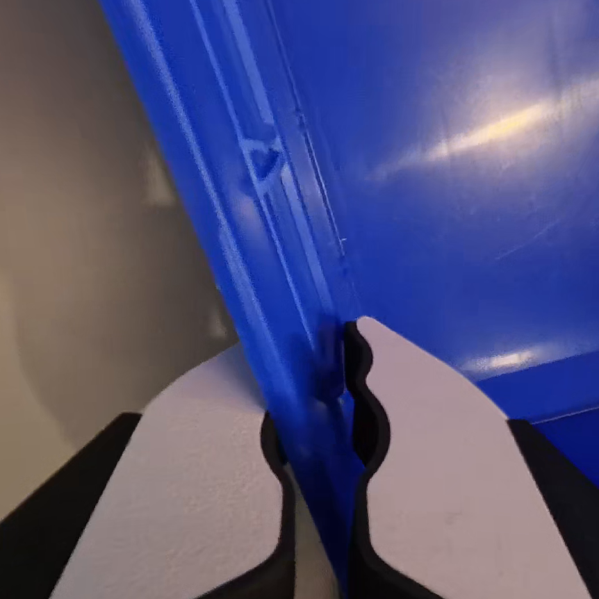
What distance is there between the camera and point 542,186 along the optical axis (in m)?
0.176

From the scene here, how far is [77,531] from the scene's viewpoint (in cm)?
7.3

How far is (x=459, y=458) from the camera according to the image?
0.274 feet

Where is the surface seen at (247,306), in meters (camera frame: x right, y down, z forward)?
(-0.008, 0.002, 0.094)

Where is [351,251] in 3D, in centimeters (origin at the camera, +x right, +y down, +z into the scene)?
(1.8, -1.4, 18.3)

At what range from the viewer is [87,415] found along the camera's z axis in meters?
0.215

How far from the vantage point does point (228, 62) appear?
11.2 centimetres

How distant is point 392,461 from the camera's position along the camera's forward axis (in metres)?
0.083

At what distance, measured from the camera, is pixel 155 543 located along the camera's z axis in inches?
2.78

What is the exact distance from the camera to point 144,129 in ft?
0.586

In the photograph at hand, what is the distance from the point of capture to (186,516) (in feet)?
0.244
